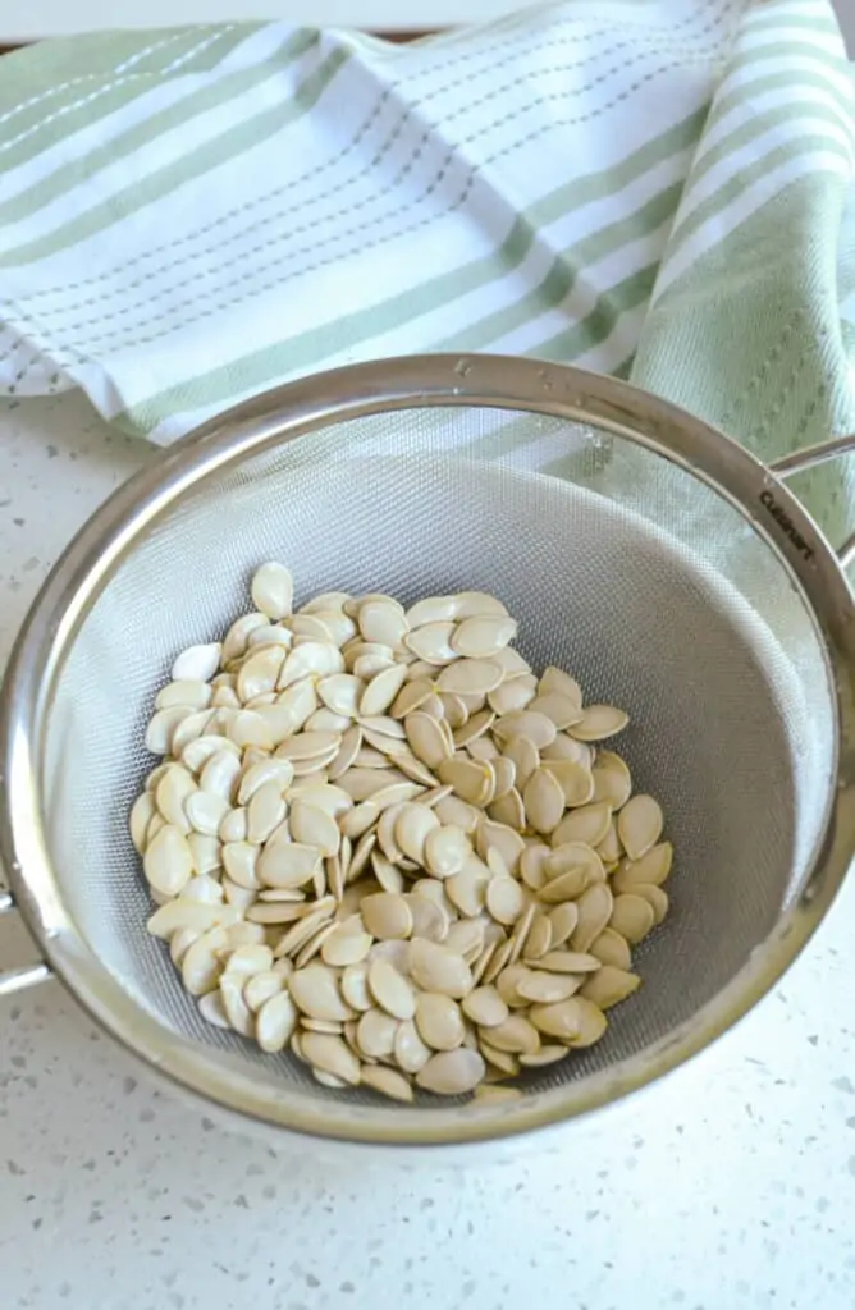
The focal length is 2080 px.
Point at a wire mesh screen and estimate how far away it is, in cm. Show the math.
Location: (574, 603)
Edges: (74, 655), (830, 688)
Span in pixels = sqrt((830 - 74)^2 + (688 - 655)^2) = 757 px
True span ≈ 18.7 cm
Distance = focal length * true span / span in pixels = 2080 * 18.7 / 757 = 51.4 cm
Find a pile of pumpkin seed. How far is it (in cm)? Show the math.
Location: (393, 842)
Edges: (173, 665), (606, 1020)
Span in pixels = sqrt((606 - 173)^2 + (1020 - 665)^2) = 560 px
True span ≈ 13.5 cm
Distance = focal length * true span / span in pixels = 2080 * 13.5 / 560 = 50.1 cm
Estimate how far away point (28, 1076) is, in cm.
49.4
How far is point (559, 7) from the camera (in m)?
0.655
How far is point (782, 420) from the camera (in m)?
0.554
